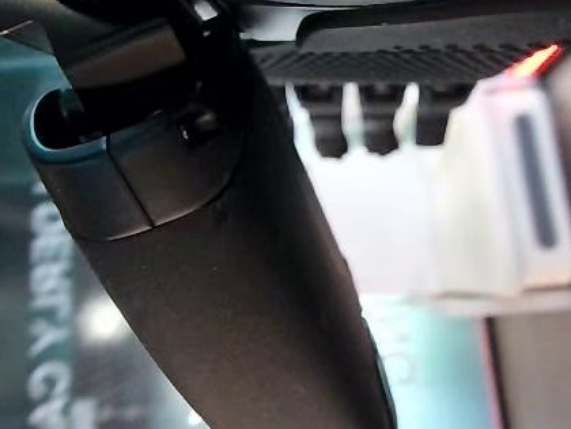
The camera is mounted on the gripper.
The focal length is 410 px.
The spot at (413,34) has a depth from the camera of 6.2 centimetres.
The spot at (511,34) lies at roughly 5.9 centimetres from the camera.
Straight-line distance, the spot at (511,34) to the spot at (390,38): 1.8 centimetres.
The depth of the spot at (294,155) is 6.6 centimetres.
Relative to the camera, the spot at (155,258) sits at a depth of 6.3 centimetres.
